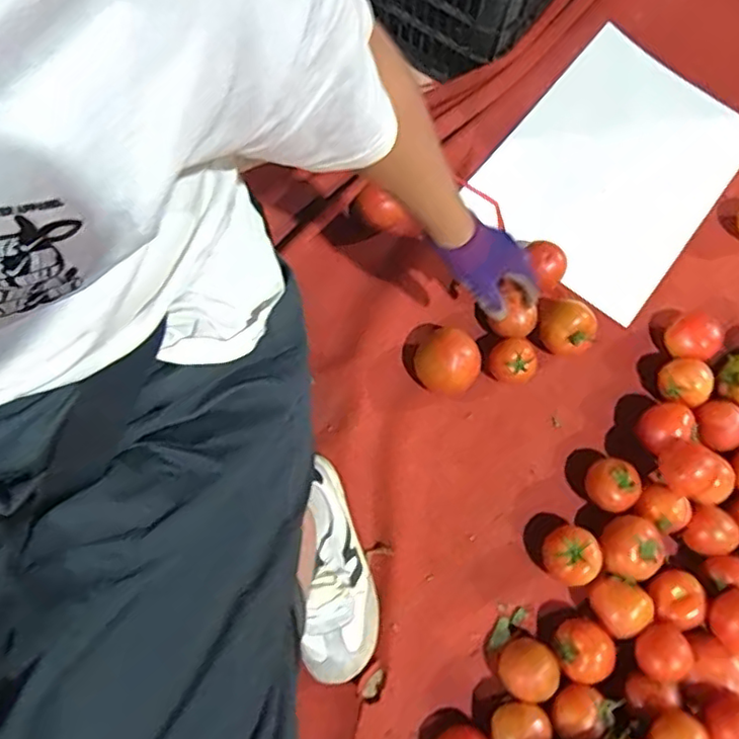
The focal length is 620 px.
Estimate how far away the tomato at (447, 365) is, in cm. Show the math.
Edges: (412, 360), (481, 360)
Actual span ≈ 8.8 cm
Span in the image = 481 − 412 = 69 px
Distance from the camera = focal length × actual span / span in the image = 620 × 8.8 / 69 = 79.1 cm
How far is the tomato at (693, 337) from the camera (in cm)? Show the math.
Edges: (663, 337), (724, 337)
Actual span ≈ 8.1 cm
Span in the image = 724 − 663 = 61 px
Distance from the camera = focal length × actual span / span in the image = 620 × 8.1 / 61 = 82.3 cm
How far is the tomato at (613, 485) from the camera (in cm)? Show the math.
Edges: (584, 485), (642, 485)
Actual span ≈ 7.1 cm
Span in the image = 642 − 584 = 58 px
Distance from the camera = focal length × actual span / span in the image = 620 × 7.1 / 58 = 75.9 cm
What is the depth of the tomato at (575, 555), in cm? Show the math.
Edges: (571, 524), (571, 587)
Actual span ≈ 7.4 cm
Span in the image = 587 − 524 = 63 px
Distance from the camera = focal length × actual span / span in the image = 620 × 7.4 / 63 = 72.8 cm
